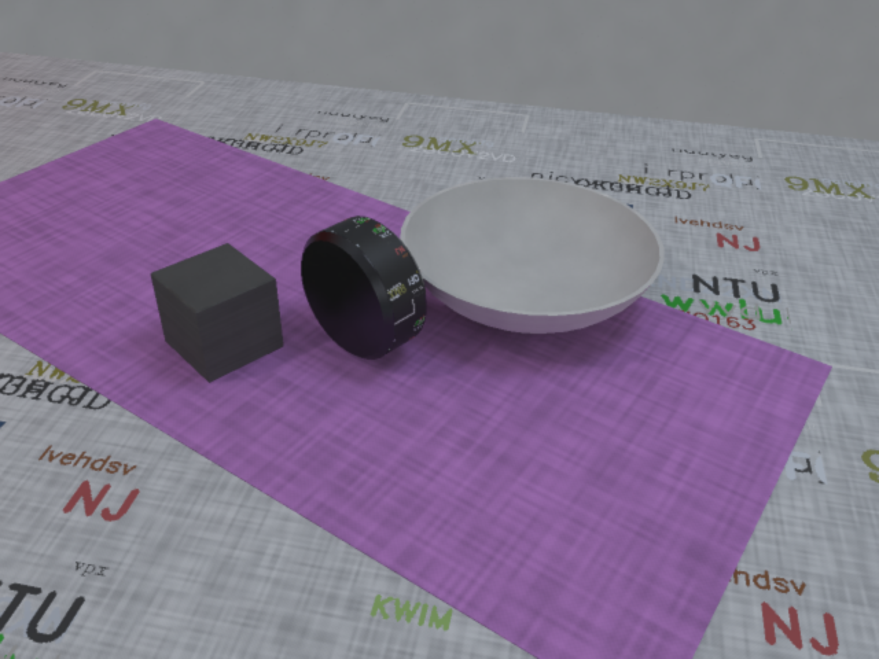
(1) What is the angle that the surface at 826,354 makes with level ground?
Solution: 1°.
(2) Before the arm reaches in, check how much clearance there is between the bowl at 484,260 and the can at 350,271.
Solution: 1.3 centimetres.
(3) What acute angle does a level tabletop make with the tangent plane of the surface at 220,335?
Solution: 90°.
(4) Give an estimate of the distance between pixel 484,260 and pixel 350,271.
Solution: 15.6 centimetres.
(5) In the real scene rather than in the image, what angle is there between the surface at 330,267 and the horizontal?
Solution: 90°.
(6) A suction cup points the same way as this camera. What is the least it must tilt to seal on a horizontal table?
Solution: 53°.
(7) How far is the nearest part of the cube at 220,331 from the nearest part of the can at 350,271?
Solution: 2.3 centimetres.
